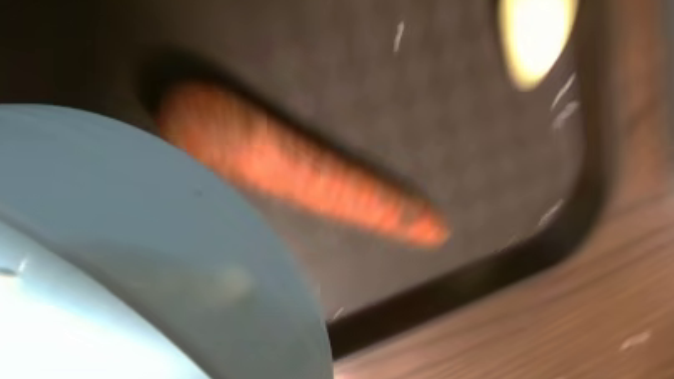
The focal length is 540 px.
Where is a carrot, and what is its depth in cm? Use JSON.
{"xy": [222, 131], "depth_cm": 20.2}
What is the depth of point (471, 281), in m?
0.26
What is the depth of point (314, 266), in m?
0.23
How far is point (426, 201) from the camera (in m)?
0.24
